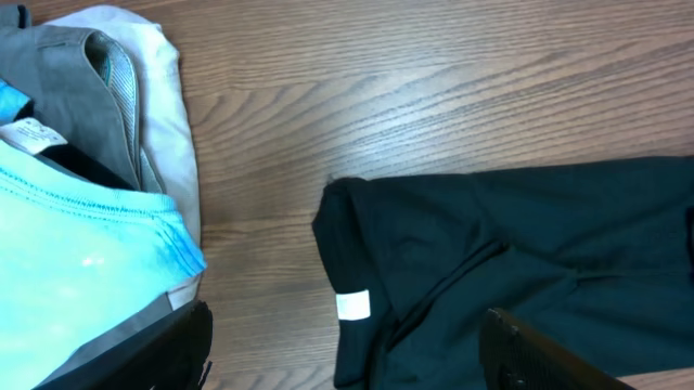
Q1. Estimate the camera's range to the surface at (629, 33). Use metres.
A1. 0.339 metres or so.

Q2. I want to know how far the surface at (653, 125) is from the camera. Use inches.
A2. Somewhere near 13.7 inches.

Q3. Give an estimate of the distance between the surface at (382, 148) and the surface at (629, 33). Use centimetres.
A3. They're about 26.6 centimetres apart.

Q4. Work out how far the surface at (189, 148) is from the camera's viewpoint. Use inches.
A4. Looks like 12.7 inches.

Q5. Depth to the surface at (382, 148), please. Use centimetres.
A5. The surface at (382, 148) sits about 34.4 centimetres away.

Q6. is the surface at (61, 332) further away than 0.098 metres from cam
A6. Yes

